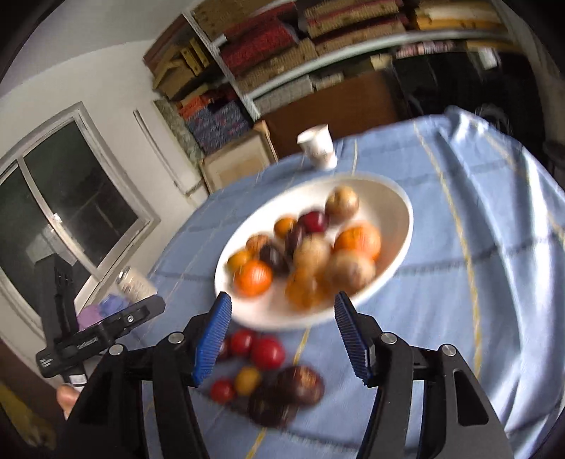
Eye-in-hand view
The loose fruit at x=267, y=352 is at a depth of 17.0 cm.
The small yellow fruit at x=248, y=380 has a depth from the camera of 15.8 cm.
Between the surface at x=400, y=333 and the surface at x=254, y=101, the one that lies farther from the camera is the surface at x=254, y=101.
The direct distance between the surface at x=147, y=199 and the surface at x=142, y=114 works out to 67.8 cm.
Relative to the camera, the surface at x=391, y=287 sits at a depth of 18.5 cm.
